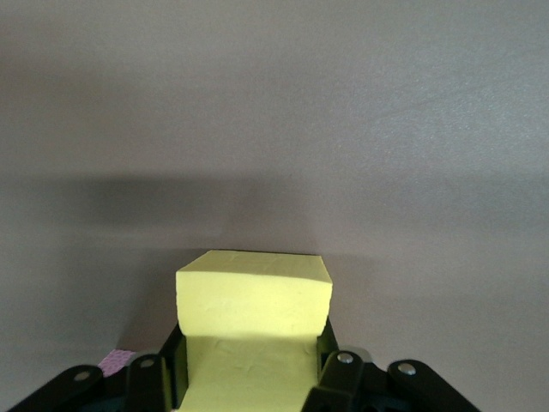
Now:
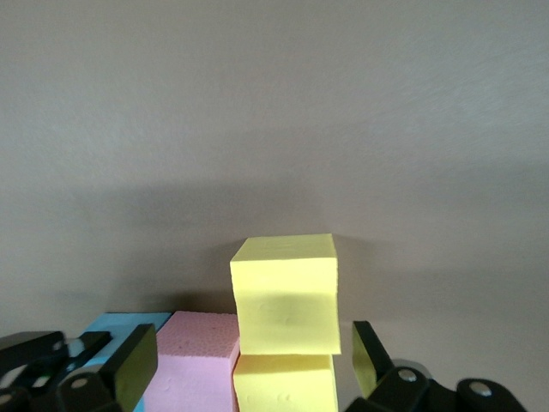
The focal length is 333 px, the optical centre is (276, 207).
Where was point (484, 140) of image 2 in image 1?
[514, 155]
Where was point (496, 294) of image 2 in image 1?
[517, 349]
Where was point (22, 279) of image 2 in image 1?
out of view
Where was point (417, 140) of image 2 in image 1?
[430, 150]
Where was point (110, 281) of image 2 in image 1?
[33, 307]
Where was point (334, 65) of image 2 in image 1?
[329, 48]
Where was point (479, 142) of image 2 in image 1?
[508, 158]
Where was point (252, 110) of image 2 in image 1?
[222, 99]
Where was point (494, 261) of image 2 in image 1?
[517, 308]
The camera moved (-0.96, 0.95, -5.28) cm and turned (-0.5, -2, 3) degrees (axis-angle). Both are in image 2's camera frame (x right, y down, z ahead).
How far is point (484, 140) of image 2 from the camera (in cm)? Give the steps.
In image 1: (514, 155)
Lens distortion: small
Corrected for the turn = (514, 155) rotated by (0.5, 2, -3) degrees = (529, 138)
Parallax in x = 529 - 484 = 45 px
Pixels from centre = 529 - 276 = 253 px
Depth = (focal length * move right - pixels from centre * move ahead) / parallax = (333 * (-0.96) - 253 * (-5.28)) / 45 = (-319.68 - (-1335.84)) / 45 = 1016.16 / 45 = 22.6 cm
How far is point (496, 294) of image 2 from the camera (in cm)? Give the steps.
In image 1: (517, 349)
Lens distortion: small
Corrected for the turn = (517, 349) rotated by (0.5, 2, -3) degrees = (542, 336)
Parallax in x = 542 - 496 = 46 px
Pixels from centre = 542 - 276 = 266 px
Depth = (focal length * move right - pixels from centre * move ahead) / parallax = (333 * (-0.96) - 266 * (-5.28)) / 46 = (-319.68 - (-1404.48)) / 46 = 1084.8 / 46 = 23.6 cm
